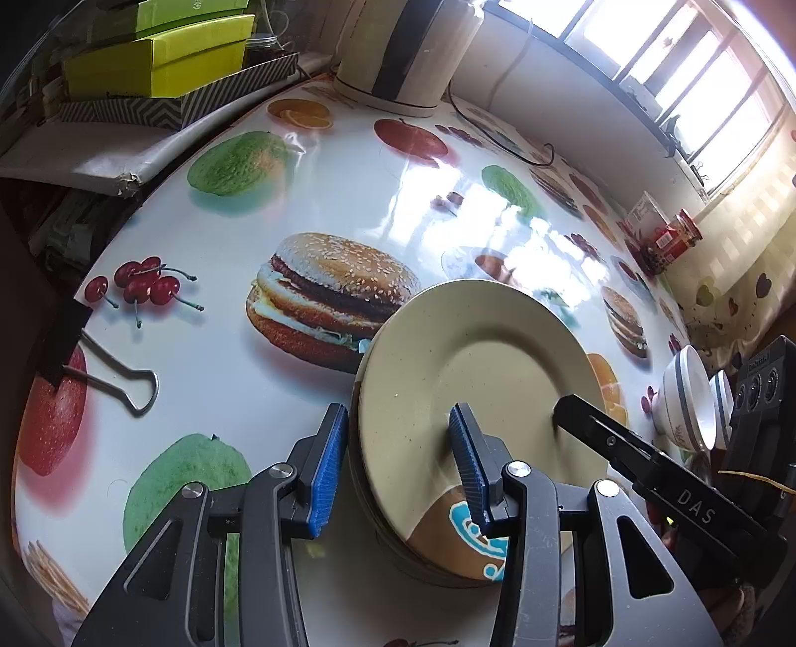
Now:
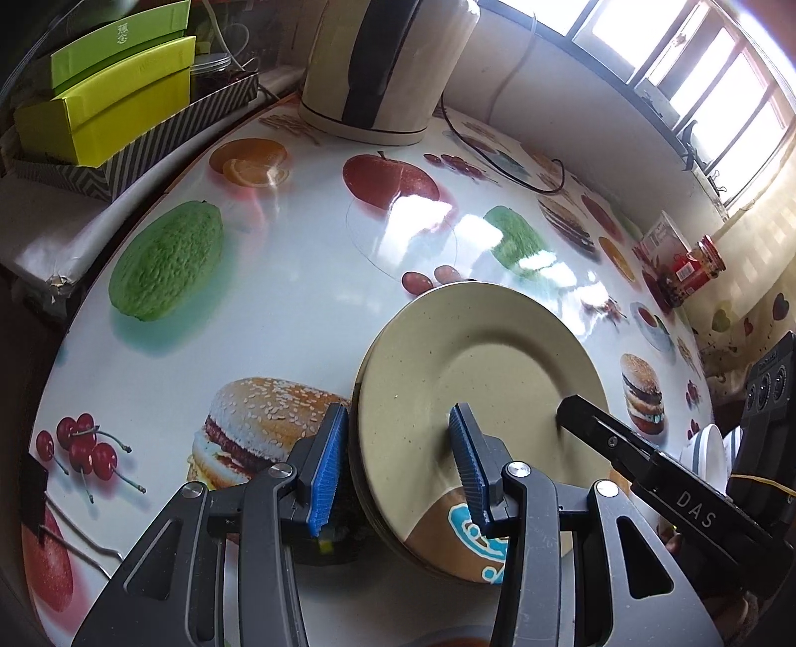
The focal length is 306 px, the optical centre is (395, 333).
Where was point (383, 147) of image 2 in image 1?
[403, 116]
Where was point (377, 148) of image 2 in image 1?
[399, 116]
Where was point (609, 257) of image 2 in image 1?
[592, 220]
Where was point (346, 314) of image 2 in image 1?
[383, 206]
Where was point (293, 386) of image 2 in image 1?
[344, 241]
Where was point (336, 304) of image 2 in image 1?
[375, 200]
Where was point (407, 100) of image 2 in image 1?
[424, 81]
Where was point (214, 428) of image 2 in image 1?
[278, 262]
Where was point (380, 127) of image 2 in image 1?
[402, 100]
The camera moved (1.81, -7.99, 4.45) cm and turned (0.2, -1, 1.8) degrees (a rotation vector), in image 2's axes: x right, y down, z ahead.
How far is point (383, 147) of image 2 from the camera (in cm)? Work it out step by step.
Match in image 1: (403, 116)
Lens distortion: too large to triangulate
Estimated depth ≈ 25.5 cm
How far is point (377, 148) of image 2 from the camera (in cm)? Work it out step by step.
Match in image 1: (399, 116)
Lens distortion: too large to triangulate
Estimated depth ≈ 25.0 cm
